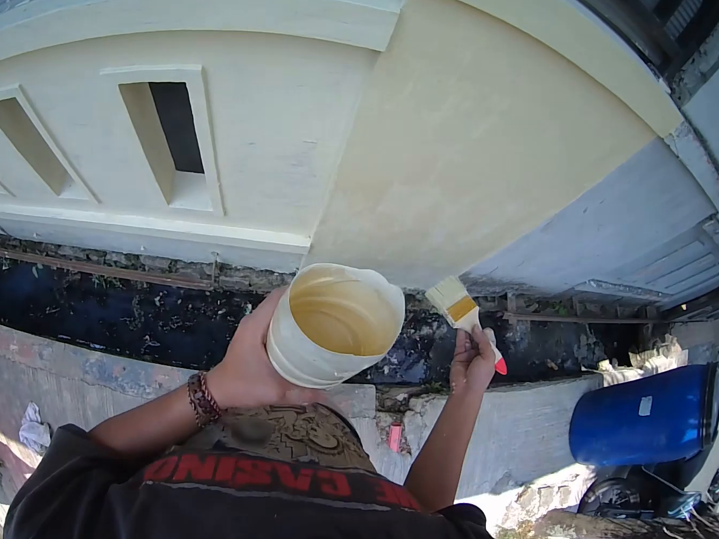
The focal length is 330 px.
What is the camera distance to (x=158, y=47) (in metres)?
0.356

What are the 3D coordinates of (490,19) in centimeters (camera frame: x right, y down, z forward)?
(19.8, -33.1, 33.0)

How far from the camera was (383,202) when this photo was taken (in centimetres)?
85.6

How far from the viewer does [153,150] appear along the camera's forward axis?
2.207 ft

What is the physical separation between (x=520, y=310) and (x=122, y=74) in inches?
80.58

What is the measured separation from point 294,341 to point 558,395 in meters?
1.913

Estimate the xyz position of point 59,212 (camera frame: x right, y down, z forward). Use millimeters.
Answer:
(-1070, -204, 818)

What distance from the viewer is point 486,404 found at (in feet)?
4.826

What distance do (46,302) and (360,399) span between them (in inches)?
67.51

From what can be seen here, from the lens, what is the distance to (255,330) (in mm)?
277

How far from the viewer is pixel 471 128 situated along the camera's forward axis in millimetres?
574

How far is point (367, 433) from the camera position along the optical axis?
4.234 feet

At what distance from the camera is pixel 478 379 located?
47.5 cm

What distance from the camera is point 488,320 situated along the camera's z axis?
197.7 centimetres

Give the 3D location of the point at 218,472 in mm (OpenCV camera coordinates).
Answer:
(-96, 152, 193)

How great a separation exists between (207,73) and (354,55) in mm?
254

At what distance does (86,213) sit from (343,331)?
3.512 feet
